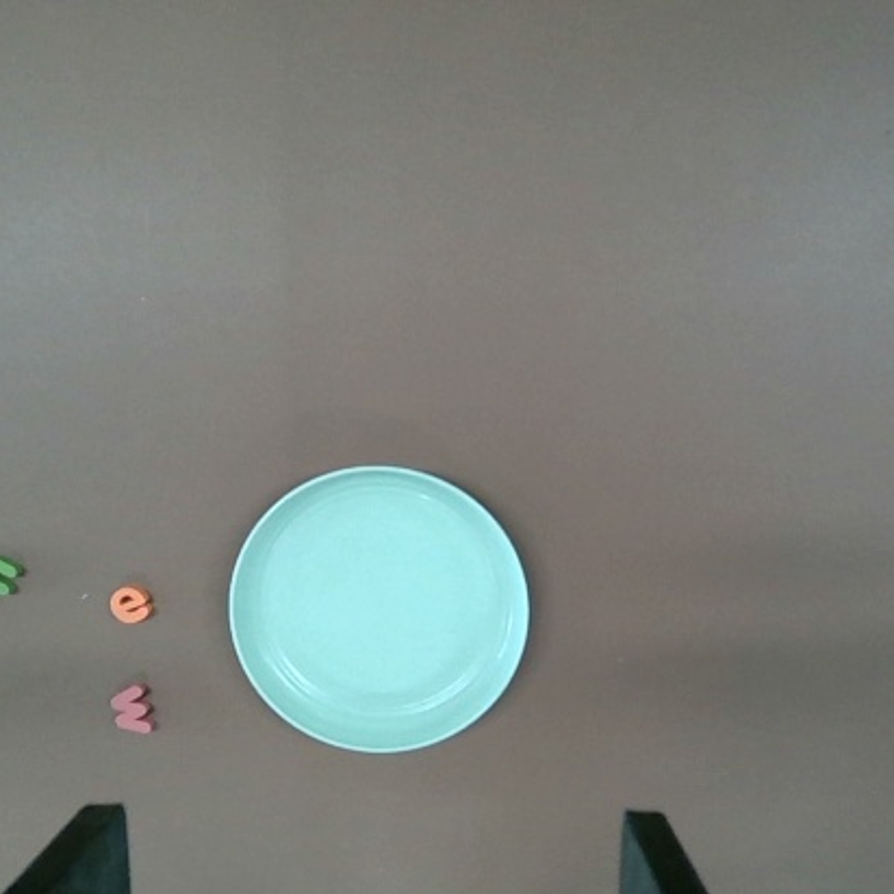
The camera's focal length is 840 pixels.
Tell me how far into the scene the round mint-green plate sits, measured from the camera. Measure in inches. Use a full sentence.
Seen from the camera, the round mint-green plate lies at a depth of 22.7 in.
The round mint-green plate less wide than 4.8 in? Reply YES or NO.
NO
